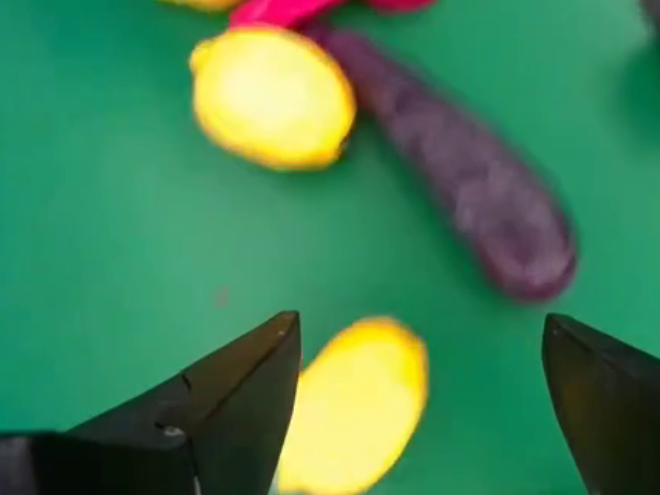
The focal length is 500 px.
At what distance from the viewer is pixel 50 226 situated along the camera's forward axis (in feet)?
0.775

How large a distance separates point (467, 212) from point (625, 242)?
0.082m

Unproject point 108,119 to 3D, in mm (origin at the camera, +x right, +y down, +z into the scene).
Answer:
(-101, -59, 242)

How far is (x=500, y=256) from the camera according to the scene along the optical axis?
7.21 inches

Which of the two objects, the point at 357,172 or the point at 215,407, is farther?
the point at 357,172

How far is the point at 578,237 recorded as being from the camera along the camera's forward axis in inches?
8.29

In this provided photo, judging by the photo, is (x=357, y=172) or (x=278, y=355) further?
(x=357, y=172)

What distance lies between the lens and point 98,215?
0.770 feet

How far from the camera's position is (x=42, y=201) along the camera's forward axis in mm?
238

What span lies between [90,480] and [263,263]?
0.595 ft

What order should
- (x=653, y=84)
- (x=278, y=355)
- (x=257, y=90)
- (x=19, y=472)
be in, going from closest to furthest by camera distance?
(x=19, y=472) < (x=278, y=355) < (x=257, y=90) < (x=653, y=84)

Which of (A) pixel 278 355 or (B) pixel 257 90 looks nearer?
(A) pixel 278 355

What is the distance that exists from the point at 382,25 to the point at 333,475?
19.5 cm

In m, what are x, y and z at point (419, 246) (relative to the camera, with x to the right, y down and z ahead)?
(0.040, 0.000, 0.218)

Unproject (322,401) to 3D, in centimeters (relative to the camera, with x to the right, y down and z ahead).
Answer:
(-0.2, 4.9, 16.2)

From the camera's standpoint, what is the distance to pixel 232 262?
0.225m

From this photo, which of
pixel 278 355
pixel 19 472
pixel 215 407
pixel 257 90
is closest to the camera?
pixel 19 472

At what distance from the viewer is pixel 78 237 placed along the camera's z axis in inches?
9.22

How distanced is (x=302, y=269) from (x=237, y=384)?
14.9cm

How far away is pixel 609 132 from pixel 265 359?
0.673 ft

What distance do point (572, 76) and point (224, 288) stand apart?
186 mm

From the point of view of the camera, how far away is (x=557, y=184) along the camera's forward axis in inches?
8.46

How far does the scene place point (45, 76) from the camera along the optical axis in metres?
0.249
